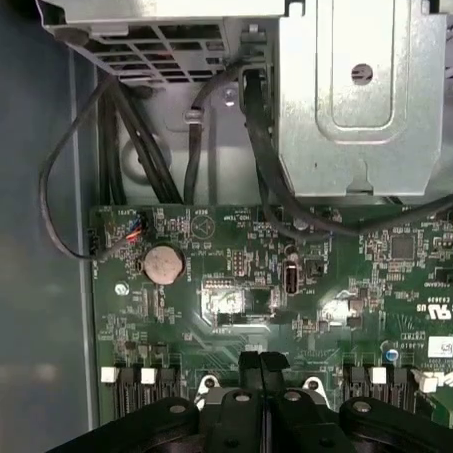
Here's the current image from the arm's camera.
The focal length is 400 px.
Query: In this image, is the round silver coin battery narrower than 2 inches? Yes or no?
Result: Yes
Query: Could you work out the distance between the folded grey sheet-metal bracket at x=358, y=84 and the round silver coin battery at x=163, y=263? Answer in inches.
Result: 5.1 inches
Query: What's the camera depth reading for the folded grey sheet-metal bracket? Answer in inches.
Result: 4.6 inches
